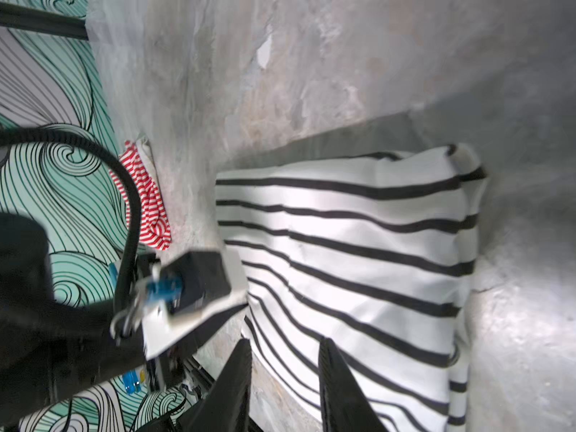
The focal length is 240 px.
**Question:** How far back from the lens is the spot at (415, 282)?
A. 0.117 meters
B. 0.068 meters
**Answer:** A

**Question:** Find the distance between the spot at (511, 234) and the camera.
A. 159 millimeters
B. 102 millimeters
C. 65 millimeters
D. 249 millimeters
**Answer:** B

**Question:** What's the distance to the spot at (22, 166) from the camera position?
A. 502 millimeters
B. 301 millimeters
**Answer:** A

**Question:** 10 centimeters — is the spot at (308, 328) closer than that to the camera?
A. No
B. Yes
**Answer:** A

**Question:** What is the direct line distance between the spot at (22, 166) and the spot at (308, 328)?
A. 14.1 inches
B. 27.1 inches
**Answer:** B

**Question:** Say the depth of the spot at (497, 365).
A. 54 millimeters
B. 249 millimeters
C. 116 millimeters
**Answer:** C

